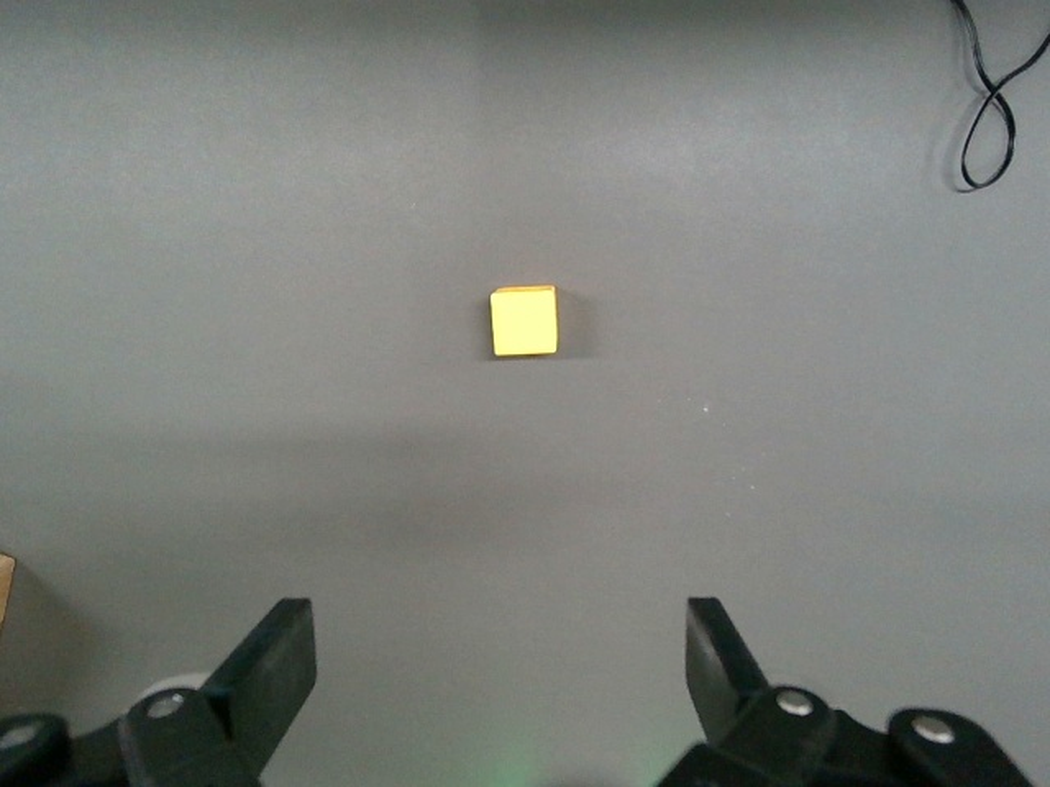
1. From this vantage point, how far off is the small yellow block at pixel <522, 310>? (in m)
~0.507 m
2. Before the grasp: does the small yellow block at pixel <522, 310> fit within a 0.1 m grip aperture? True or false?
true
